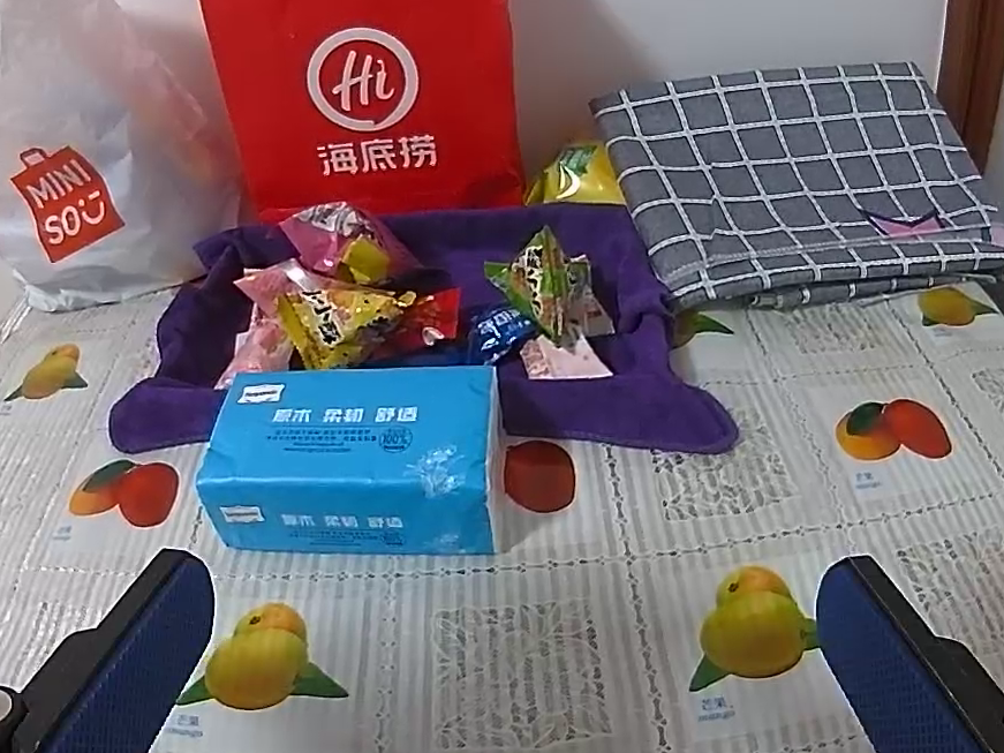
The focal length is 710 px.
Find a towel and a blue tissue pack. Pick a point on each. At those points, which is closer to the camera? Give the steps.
Towel: pixel (768, 185), depth: about 54.9 cm
Blue tissue pack: pixel (319, 461), depth: about 33.6 cm
Depths: 33.6 < 54.9
Closer: blue tissue pack
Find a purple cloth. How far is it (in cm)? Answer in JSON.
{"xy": [640, 404], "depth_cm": 39.9}
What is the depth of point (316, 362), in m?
0.448
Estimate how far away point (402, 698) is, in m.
0.297
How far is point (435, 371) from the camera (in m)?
0.382
